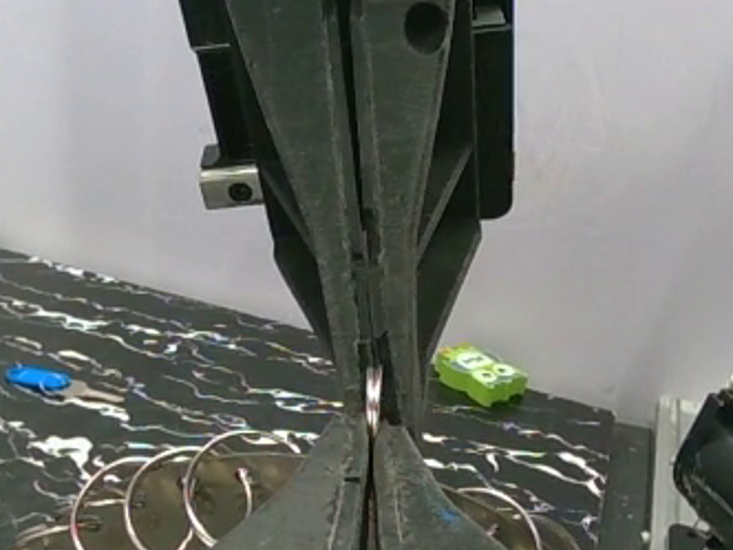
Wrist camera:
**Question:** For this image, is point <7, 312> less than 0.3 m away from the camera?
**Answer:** no

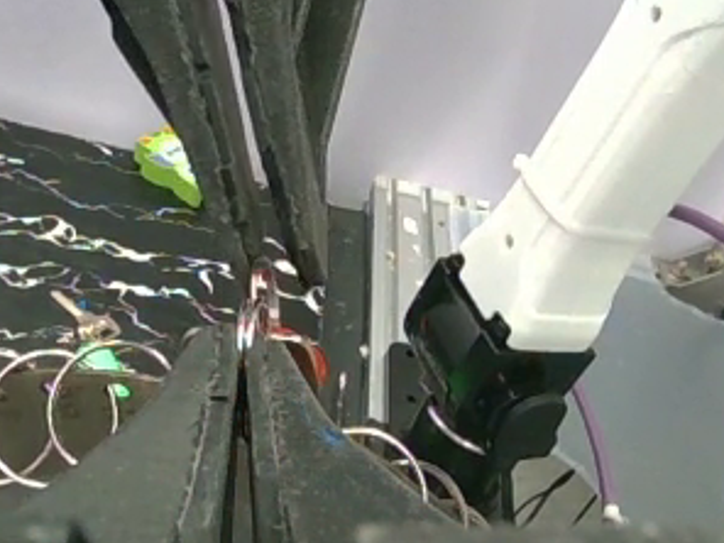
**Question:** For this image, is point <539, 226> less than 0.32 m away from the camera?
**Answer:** no

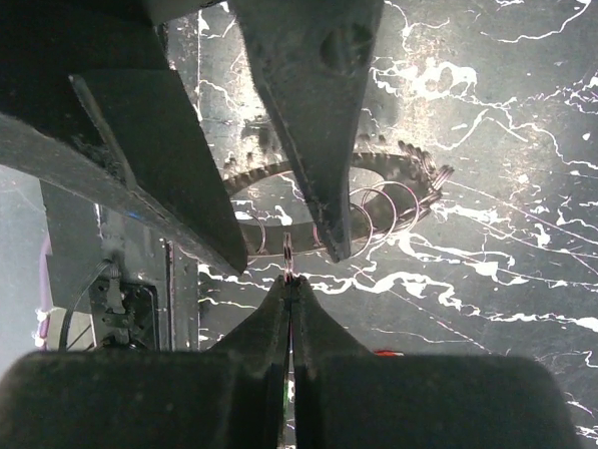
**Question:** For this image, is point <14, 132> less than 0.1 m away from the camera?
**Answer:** yes

